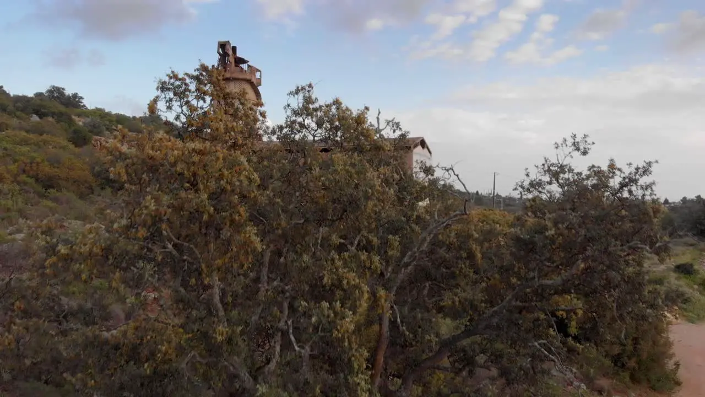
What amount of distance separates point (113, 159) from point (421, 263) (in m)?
4.57

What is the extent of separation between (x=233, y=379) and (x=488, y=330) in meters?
3.70

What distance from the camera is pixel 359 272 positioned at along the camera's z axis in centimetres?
535

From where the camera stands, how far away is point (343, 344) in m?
4.76

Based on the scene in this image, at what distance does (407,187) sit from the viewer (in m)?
7.42

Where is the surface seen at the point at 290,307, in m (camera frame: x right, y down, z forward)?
(-0.78, 1.37, 5.66)

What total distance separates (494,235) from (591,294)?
1718 millimetres

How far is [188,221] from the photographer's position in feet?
15.4

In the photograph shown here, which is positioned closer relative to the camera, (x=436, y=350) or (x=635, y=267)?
(x=635, y=267)

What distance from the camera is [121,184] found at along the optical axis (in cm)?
530

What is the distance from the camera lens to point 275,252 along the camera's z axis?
5.84 meters

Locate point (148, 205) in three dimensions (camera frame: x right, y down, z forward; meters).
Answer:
(-1.85, 0.06, 4.08)

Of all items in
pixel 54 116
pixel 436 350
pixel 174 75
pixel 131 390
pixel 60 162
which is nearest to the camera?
pixel 131 390

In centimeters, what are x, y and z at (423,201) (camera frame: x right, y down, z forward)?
(121, 5, 771)

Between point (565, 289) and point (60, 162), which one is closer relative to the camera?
point (565, 289)

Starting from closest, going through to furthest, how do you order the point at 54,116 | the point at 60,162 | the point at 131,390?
the point at 131,390
the point at 60,162
the point at 54,116

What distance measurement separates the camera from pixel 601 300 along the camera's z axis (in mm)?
6051

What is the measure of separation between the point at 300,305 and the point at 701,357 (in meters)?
17.8

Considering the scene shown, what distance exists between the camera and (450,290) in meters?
7.32

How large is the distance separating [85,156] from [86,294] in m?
21.0

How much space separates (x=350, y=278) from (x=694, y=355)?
57.8ft

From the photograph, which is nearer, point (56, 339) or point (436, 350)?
point (56, 339)

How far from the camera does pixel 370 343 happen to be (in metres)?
8.00
